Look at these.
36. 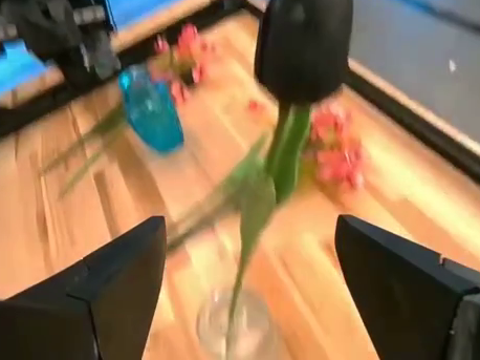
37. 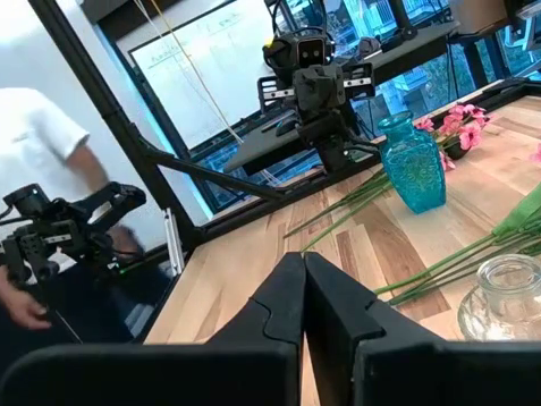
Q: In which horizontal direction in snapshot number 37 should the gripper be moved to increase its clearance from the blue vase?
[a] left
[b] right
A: [a]
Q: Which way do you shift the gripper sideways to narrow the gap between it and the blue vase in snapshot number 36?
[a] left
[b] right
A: [a]
